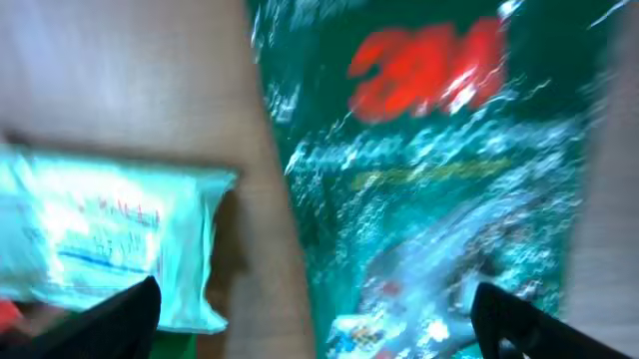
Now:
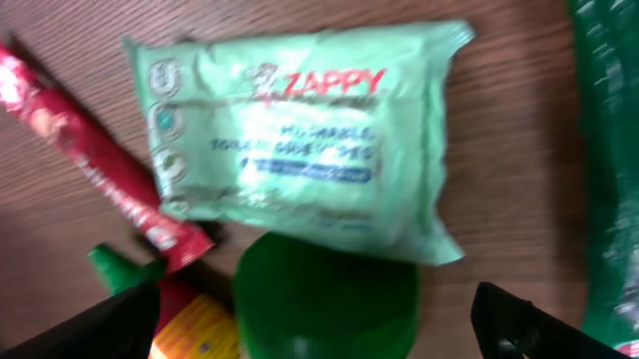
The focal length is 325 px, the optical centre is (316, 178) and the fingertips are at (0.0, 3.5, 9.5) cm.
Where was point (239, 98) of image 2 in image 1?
[54, 201]
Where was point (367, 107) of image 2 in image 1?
[155, 224]
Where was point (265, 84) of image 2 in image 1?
[76, 195]
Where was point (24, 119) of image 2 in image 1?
out of view
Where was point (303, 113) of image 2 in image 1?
[104, 222]
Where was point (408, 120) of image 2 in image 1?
[184, 236]
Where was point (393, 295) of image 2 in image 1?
out of view
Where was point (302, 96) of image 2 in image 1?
[105, 209]
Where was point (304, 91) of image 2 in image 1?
[107, 205]
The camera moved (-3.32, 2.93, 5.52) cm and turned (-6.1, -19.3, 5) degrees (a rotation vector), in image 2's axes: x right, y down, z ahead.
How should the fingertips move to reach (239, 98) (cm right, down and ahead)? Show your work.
Match in image 1: (54, 201)
Lens distortion: small
Without the rotation = (54, 201) rotated by (6.1, 19.3, -5) degrees = (202, 180)
Disparity in y = 180 - 98 = 82 px
Pixels from centre = 180 - 178 = 2 px
Depth = (focal length * move down - pixels from centre * move ahead) / disparity = (325 * 2.93 - 2 * 5.52) / 82 = (952.25 - 11.04) / 82 = 941.21 / 82 = 11.5 cm
Right of the camera = (x - centre x) * depth / focal length = (239 - 316) * 11.5 / 325 = -2.7 cm
Down from the camera = (y - centre y) * depth / focal length = (98 - 178) * 11.5 / 325 = -2.8 cm
From the fingertips = (right, down, depth) - fingertips = (-2.7, -2.8, 11.5) - (0.0, 3.5, 9.5) = (-2.7, -6.3, 2.0) cm
Is that point where the fingertips would close? no
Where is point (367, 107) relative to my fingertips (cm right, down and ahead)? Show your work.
Match in image 1: (155, 224)
Lens distortion: small
Without the rotation = (155, 224) rotated by (6.1, 19.3, -5) degrees = (279, 194)
Disparity in x = 279 - 367 = -88 px
Pixels from centre = 279 - 316 = -37 px
Depth = (focal length * move right - pixels from centre * move ahead) / disparity = (325 * (-3.32) - (-37) * 5.52) / (-88) = (-1079 - (-204.24)) / (-88) = -874.76 / (-88) = 9.9 cm
Right of the camera = (x - centre x) * depth / focal length = (367 - 316) * 9.9 / 325 = 1.6 cm
Down from the camera = (y - centre y) * depth / focal length = (107 - 178) * 9.9 / 325 = -2.2 cm
From the fingertips = (right, down, depth) - fingertips = (1.6, -2.2, 9.9) - (0.0, 3.5, 9.5) = (1.6, -5.7, 0.4) cm
Is that point where the fingertips would close? no
